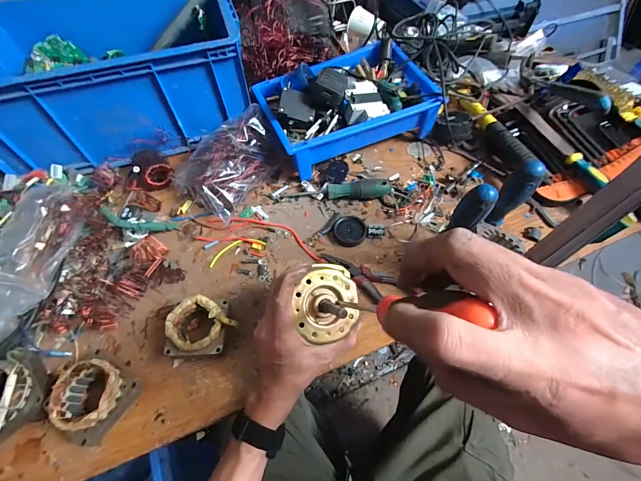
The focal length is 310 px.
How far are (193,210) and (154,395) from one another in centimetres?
29.9

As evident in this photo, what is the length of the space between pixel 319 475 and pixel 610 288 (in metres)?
1.347

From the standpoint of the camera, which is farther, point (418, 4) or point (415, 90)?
point (418, 4)

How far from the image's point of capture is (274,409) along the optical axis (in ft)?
1.166

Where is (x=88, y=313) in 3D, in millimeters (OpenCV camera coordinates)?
(-311, 98, 417)

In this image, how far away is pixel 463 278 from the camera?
0.484ft

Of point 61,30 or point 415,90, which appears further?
point 61,30

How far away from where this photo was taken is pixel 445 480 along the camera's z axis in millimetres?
470

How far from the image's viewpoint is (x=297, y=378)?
0.360m

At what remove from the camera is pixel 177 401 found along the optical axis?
0.399m

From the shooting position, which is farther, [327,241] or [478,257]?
[327,241]

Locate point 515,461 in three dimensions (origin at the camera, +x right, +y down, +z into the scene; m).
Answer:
(0.566, 0.642, 0.902)

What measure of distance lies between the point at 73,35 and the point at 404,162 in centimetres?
75.9

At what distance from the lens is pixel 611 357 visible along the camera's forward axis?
126 millimetres

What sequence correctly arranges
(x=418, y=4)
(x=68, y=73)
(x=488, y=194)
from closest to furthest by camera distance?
(x=488, y=194) < (x=68, y=73) < (x=418, y=4)

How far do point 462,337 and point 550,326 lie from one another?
0.043 m

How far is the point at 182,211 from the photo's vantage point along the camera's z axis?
21.84 inches

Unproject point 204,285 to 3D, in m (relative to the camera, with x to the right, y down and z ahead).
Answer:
(-0.178, 0.069, 0.479)

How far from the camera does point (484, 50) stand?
662 mm

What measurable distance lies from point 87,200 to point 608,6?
2634mm

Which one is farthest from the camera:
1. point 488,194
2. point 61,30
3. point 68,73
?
point 61,30

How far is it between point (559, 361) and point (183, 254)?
0.513 meters

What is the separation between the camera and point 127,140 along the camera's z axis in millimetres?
560
